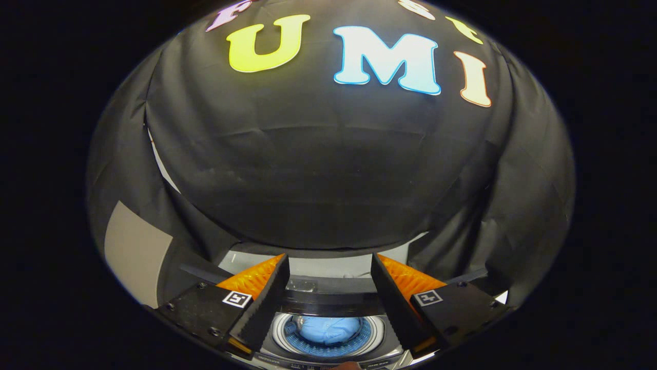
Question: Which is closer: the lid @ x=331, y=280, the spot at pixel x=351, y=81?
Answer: the lid @ x=331, y=280

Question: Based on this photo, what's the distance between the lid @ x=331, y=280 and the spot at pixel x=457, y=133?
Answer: roughly 72.0 centimetres

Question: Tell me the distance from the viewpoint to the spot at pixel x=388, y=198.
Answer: roughly 77.4 centimetres

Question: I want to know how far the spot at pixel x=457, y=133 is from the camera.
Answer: roughly 49.8 centimetres

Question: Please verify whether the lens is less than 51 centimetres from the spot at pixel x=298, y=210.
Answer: no

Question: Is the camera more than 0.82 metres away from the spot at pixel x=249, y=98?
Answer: no

